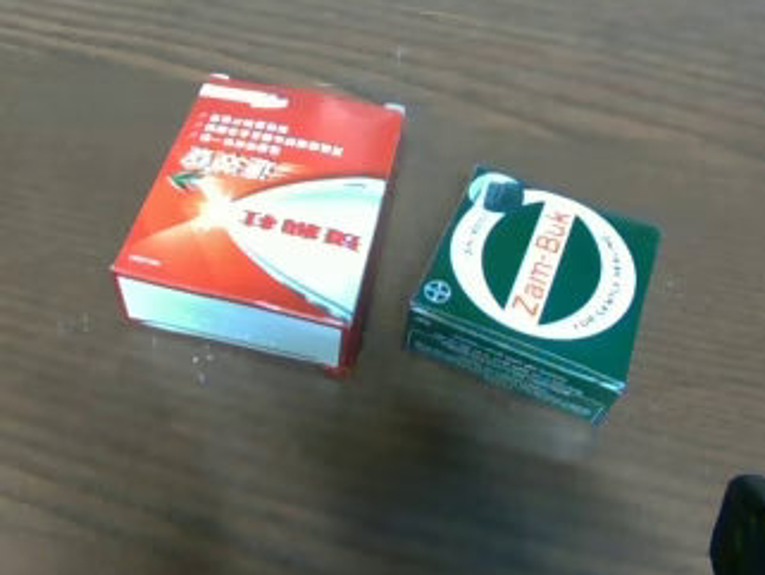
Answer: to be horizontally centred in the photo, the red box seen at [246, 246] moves right.
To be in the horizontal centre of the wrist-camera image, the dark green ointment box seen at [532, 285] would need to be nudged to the left.
